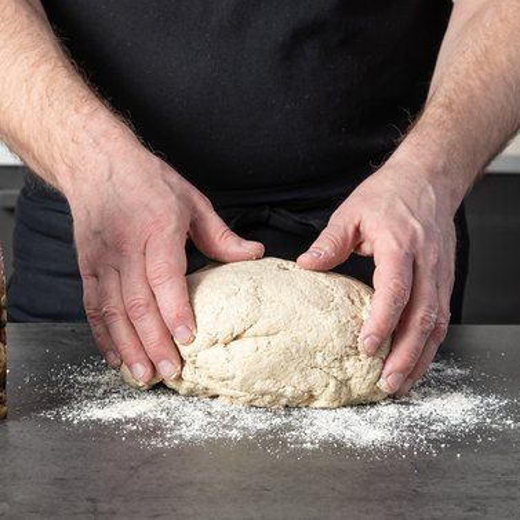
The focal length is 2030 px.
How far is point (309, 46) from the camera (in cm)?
179.7
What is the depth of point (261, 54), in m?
1.788
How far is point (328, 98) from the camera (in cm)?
181.5
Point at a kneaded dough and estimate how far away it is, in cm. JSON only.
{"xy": [279, 338], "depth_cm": 152.8}
